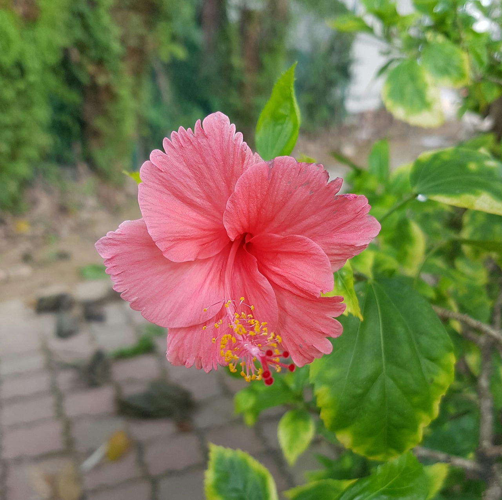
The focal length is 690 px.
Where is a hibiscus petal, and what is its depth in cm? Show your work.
Position in the image: (300, 207)
Edge pixels: (235, 188), (377, 231)
Size in pixels = √((377 − 235)² + (231 − 188)²) = 148 px
True size ≈ 6.5 cm
Depth = focal length × true size ÷ size in pixels = 690 × 6.5 ÷ 148 = 30.3 cm
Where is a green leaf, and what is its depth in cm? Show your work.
Position in the image: (384, 371)
Edge pixels: (361, 454), (408, 287)
Size in pixels = √((408 − 361)² + (454 − 287)²) = 173 px
True size ≈ 8.9 cm
Depth = focal length × true size ÷ size in pixels = 690 × 8.9 ÷ 173 = 35.5 cm
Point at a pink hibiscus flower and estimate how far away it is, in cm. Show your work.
Position in the image: (236, 251)
Edge pixels: (140, 173), (339, 333)
Size in pixels = √((339 − 140)² + (333 − 173)²) = 255 px
True size ≈ 11.6 cm
Depth = focal length × true size ÷ size in pixels = 690 × 11.6 ÷ 255 = 31.4 cm
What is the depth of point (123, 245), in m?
0.307
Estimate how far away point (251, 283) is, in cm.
32.1
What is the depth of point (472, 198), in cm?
35.1
